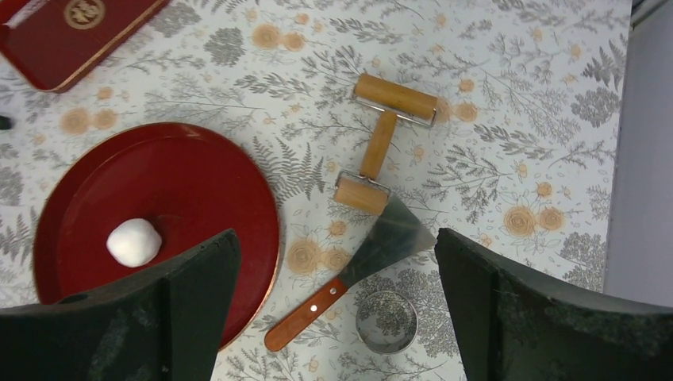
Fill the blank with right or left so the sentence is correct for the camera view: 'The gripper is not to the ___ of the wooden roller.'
Right
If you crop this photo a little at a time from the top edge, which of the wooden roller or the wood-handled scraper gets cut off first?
The wooden roller
